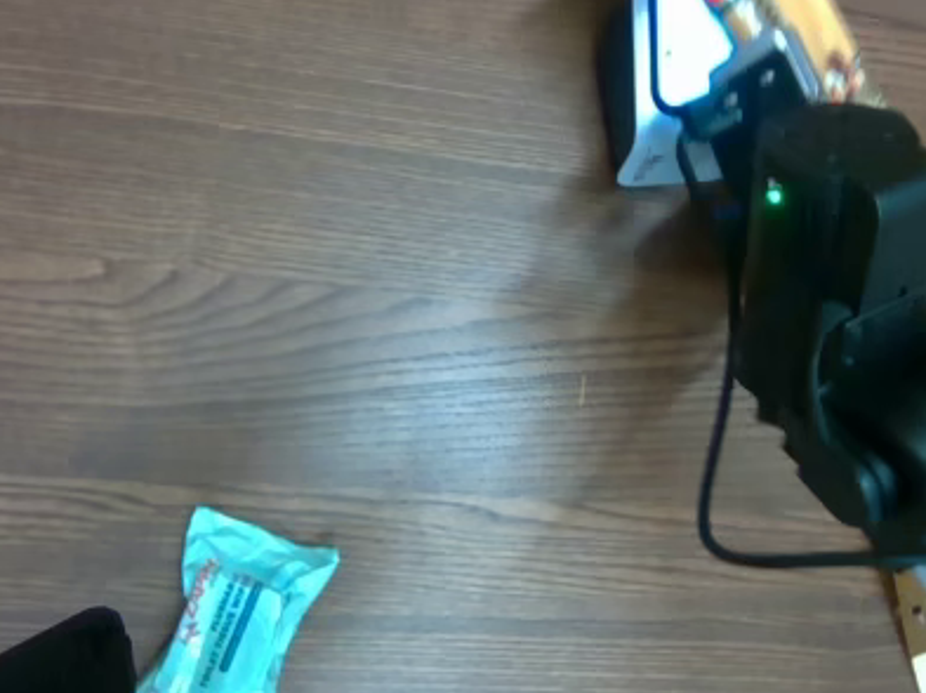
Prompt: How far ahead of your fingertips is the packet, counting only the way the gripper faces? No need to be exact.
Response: 10 inches

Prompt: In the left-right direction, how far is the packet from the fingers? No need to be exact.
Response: left 6 inches

